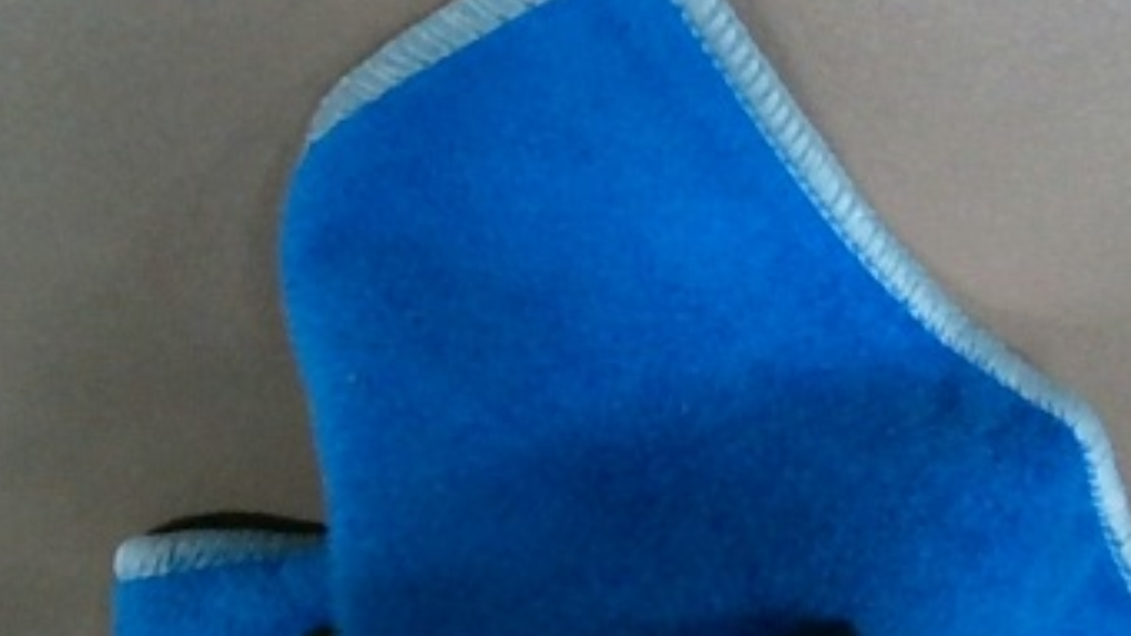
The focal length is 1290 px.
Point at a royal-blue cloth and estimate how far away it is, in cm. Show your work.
Position in the image: (650, 411)
Opposite edges: (326, 481), (1088, 415)
Span in the image = sqrt((1088 - 326)^2 + (481 - 415)^2) = 765 px
True span ≈ 10.3 cm
Distance from the camera = focal length * true span / span in the image = 1290 * 10.3 / 765 = 17.4 cm
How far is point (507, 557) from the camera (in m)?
0.157
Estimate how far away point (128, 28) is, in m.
0.168
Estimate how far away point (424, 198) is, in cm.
16.3
